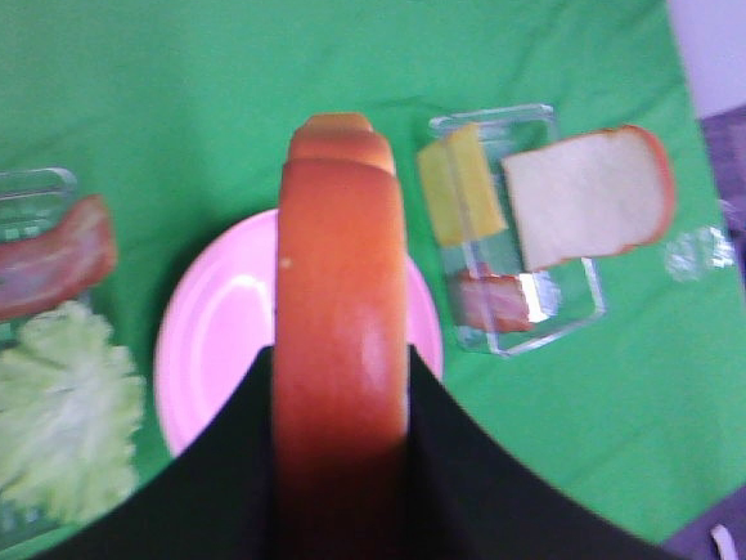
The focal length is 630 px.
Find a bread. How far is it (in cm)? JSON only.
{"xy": [593, 193], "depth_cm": 51.5}
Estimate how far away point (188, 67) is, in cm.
45.2
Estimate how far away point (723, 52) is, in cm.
77.7
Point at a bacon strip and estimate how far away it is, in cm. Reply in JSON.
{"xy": [9, 280], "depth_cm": 36.2}
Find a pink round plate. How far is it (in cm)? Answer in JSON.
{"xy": [219, 321], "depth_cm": 40.7}
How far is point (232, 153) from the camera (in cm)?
45.4
